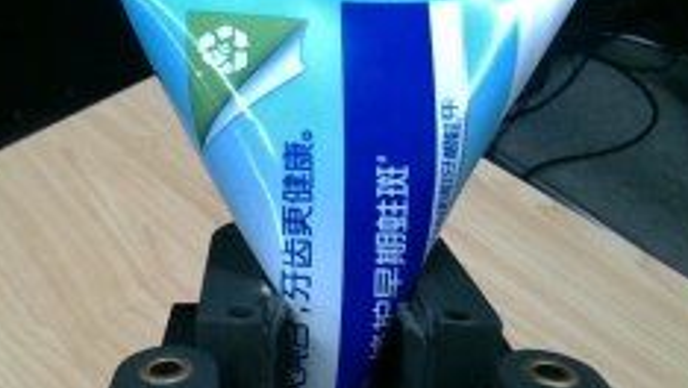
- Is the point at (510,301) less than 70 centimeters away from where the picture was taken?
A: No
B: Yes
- B
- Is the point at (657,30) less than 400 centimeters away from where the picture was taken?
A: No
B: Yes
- B
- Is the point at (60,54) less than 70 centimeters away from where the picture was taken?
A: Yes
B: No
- B
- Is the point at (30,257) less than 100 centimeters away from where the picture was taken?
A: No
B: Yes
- B
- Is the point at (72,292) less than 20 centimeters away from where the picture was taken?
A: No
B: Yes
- A
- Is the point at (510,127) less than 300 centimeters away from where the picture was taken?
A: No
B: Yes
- B
